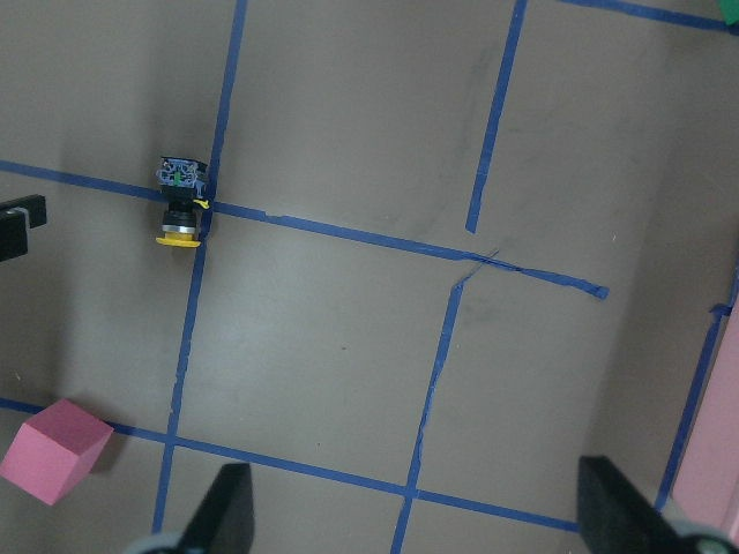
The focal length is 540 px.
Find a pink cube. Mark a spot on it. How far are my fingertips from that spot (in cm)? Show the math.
Where the fingertips would meet: at (411, 471), depth ~ 16.0 cm
Pink cube: at (52, 451), depth ~ 48.3 cm
Forward = object depth - fingertip depth = 48.3 - 16.0 = 32.3 cm
Right of the fingertips ~ -30.0 cm
Down from the fingertips ~ 9.9 cm
Total distance = sqrt(forward**2 + right**2 + down**2) = sqrt(32.3**2 + (-30.0)**2 + 9.9**2) = 45.2 cm
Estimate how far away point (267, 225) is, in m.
0.501
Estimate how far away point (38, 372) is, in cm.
53.4
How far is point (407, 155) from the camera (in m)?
0.486
